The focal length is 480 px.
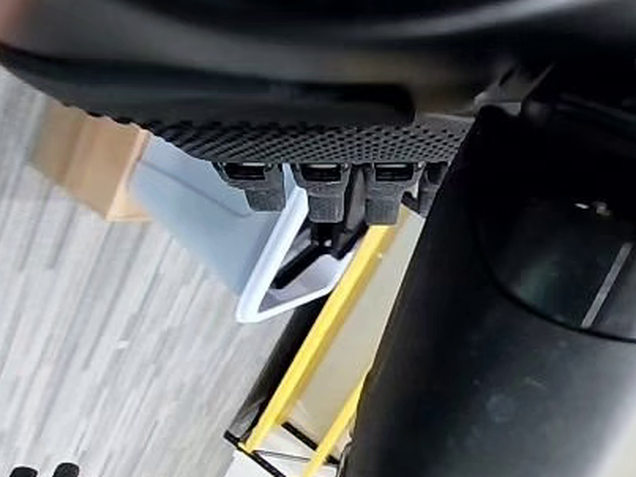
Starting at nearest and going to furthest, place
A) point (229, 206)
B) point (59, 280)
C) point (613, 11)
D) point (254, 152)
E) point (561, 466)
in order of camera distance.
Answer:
point (613, 11) → point (561, 466) → point (254, 152) → point (229, 206) → point (59, 280)

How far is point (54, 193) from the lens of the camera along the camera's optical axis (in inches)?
35.95

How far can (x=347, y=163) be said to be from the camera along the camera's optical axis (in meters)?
0.11

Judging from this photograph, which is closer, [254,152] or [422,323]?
[422,323]

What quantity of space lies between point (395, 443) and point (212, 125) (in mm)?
64

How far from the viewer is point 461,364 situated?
71 millimetres

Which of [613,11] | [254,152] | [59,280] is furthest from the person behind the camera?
[59,280]

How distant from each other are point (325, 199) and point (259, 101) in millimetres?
86

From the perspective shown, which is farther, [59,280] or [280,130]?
[59,280]

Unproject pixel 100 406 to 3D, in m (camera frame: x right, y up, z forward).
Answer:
(-0.655, -0.512, 1.511)

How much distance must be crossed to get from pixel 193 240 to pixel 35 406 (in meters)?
0.78

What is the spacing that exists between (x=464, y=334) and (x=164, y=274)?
140.3 cm

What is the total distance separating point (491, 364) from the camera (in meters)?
0.07

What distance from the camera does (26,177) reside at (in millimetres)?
845

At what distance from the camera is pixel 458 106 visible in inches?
2.81

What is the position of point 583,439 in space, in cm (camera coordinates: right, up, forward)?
(4.1, -3.2, 7.0)

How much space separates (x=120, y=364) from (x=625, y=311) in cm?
158.7

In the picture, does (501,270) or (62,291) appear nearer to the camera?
(501,270)

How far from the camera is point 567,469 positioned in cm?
7.3

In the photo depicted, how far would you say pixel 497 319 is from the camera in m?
0.07

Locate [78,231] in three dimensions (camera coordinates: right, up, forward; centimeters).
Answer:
(-47.7, 1.3, 101.5)

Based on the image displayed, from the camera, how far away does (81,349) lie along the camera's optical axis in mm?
1260
